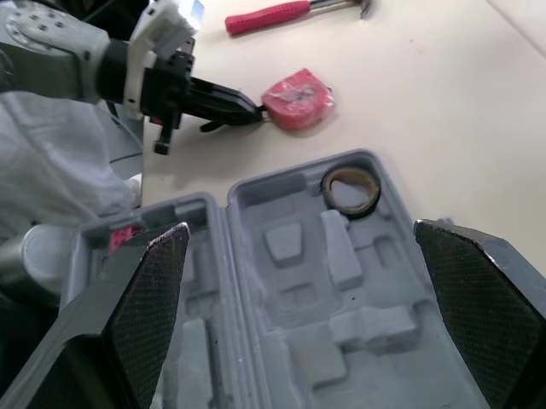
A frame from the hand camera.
Q: Tell me how far into the scene the point at column 145, row 78 sits, measured from the camera.
A: 264 millimeters
Q: I want to know how far the point at column 464, row 309 is from the camera.
A: 77 millimeters
Q: Does the point at column 471, row 305 appear closer to the camera than the point at column 319, row 186 in this picture? Yes or no?
A: yes
Q: the point at column 387, row 194 or the point at column 376, row 352 nearer to camera
A: the point at column 376, row 352
Q: How far apart are the point at column 319, row 186 and the point at column 286, row 40 in real space, point to point?
A: 212 millimeters
